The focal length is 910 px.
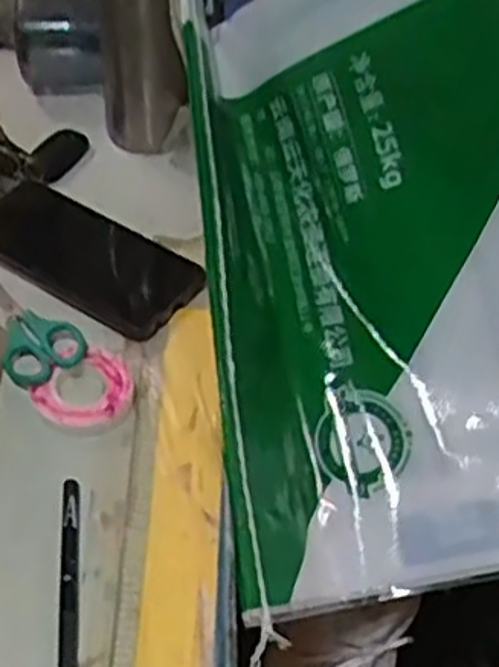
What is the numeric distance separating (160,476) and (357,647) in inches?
10.30

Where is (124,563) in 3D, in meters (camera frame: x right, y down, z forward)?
(-0.068, 0.124, 0.478)

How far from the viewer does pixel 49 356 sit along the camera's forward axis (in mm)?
553

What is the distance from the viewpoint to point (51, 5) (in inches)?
31.80

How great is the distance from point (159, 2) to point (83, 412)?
0.30 m

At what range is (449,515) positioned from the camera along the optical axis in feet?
1.96

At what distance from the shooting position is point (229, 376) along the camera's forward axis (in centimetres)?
54.4

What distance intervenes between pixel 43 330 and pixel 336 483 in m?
0.22

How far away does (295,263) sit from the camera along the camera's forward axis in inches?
26.04

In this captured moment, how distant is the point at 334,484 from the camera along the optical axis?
60.7 cm

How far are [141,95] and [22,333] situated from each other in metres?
0.23

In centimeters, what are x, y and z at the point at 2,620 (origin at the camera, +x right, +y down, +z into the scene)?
(-12.6, 14.7, 44.8)

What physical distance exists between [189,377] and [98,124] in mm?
291

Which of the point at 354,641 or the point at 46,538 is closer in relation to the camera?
the point at 46,538

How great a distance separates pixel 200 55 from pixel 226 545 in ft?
1.05

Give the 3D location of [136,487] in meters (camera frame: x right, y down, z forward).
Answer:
(-0.065, 0.089, 0.513)

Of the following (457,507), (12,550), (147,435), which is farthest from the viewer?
(457,507)

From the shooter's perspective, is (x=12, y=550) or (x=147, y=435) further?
(x=147, y=435)

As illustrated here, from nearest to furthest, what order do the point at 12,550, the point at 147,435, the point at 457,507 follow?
the point at 12,550
the point at 147,435
the point at 457,507

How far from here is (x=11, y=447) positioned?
52.3 cm

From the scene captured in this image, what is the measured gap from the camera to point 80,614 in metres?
0.46

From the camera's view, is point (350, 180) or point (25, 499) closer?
point (25, 499)

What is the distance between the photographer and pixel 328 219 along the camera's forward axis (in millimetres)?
659
